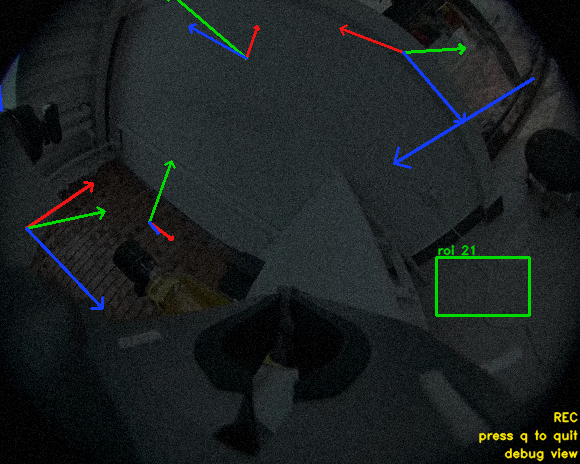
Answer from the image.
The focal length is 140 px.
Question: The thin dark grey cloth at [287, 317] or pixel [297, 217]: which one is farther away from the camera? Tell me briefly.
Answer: Pixel [297, 217], by depth.

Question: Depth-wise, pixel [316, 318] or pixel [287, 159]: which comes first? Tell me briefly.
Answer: Pixel [316, 318], I think.

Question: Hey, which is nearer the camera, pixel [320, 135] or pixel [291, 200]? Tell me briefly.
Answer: Pixel [320, 135].

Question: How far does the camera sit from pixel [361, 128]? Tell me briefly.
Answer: Roughly 34.0 cm from the viewpoint.

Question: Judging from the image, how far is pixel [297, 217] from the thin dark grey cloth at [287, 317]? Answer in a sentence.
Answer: I'd say 45.6 cm.

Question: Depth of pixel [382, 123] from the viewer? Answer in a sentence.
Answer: I'd estimate 30.9 cm.

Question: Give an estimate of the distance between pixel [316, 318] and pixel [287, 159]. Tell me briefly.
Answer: Around 50.4 cm, point to point.

